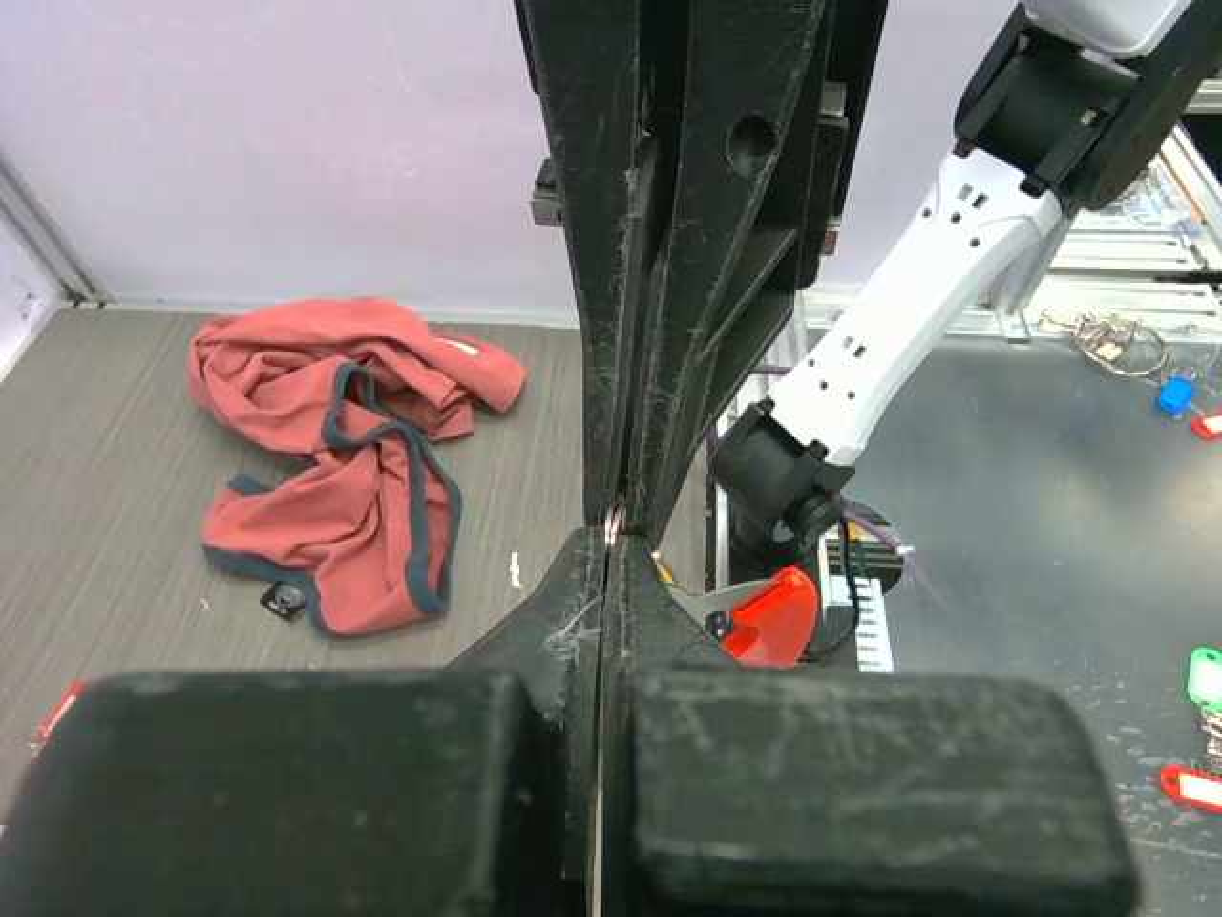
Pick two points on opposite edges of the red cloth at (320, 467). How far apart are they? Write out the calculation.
Real span ≈ 26.5 cm
Edges: (282, 581), (379, 299)
Apparent span = √((379 - 282)² + (581 - 299)²) = 298 px
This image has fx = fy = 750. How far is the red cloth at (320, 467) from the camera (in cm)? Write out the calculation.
Depth = focal length · real span / apparent span = 750 · 26.5 / 298 = 66.7 cm
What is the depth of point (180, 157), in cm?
70.5
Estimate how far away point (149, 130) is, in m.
0.686
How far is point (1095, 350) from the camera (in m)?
0.712
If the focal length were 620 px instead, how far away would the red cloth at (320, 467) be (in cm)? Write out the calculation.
Depth = focal length · real span / apparent span = 620 · 26.5 / 298 = 55.1 cm
